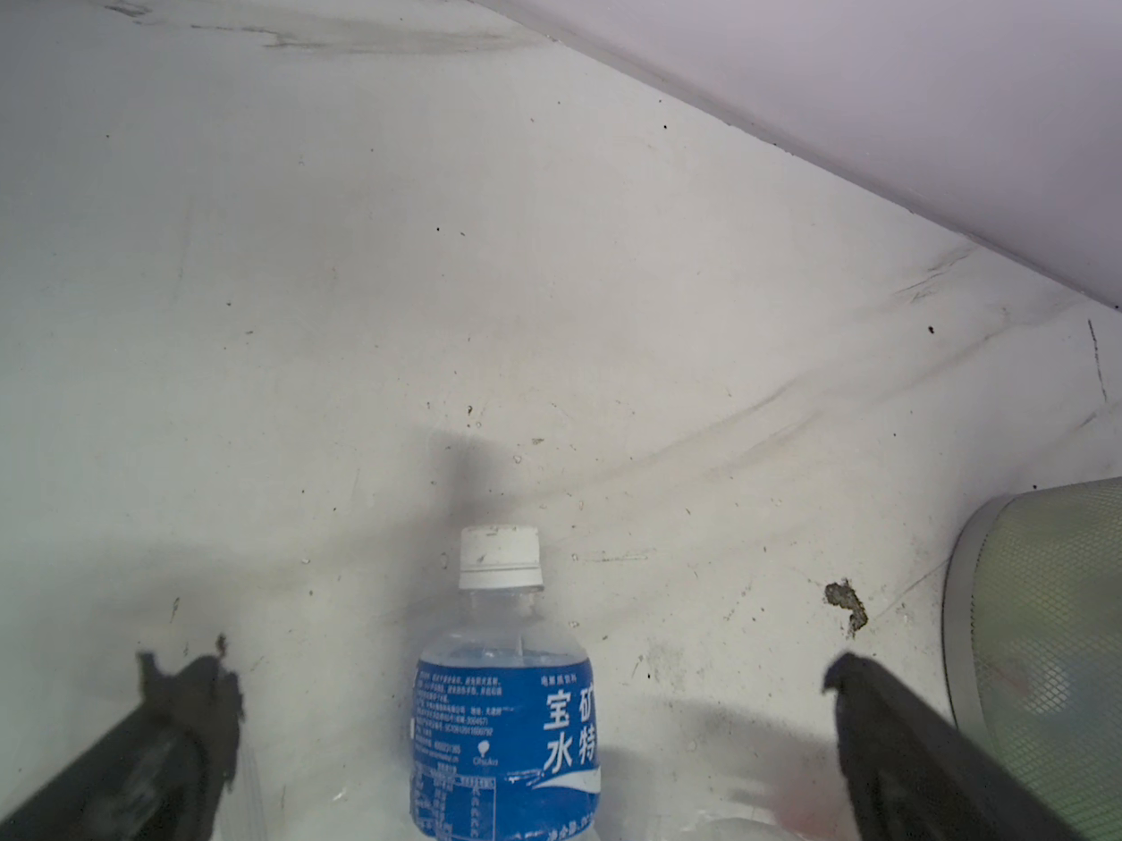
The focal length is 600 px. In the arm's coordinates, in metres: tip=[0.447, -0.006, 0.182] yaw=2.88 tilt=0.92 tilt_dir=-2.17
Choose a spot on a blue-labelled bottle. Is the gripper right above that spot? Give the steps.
Blue-labelled bottle: pixel (501, 734)
Going straight down, the gripper lands at: (379, 644)
Error right in the picture ≈ 0.030 m
Error up in the picture ≈ -0.022 m
Picture right, in the arm's axes = (cos(yaw), sin(yaw)) = (cos(2.88), sin(2.88)) = (-0.966, 0.259)
Picture up, in the arm's axes = (-sin(yaw), cos(yaw)) = (-0.259, -0.966)
Move = error right * picture right + error up * picture up = 0.030 * (-0.966, 0.259) + (-0.022) * (-0.259, -0.966) = (-0.023, 0.029) m
New position = tip + move = (0.447, -0.006) + (-0.023, 0.029) = (0.424, 0.023) m
Length of the move = sqrt((-0.023)^2 + 0.029^2) = 0.037 m
Lined up (within 0.02 m)? 0.037 >= 0.02, so no
